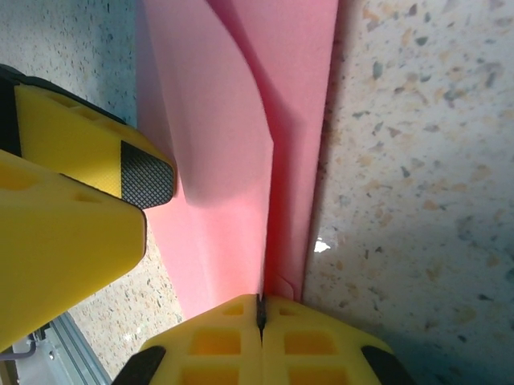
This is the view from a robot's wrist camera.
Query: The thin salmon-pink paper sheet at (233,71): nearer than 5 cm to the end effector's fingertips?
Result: no
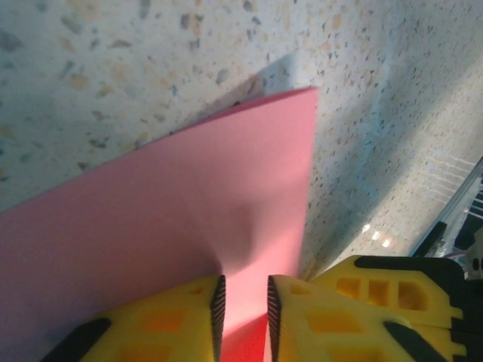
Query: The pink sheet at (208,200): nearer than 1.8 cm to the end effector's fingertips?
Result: no
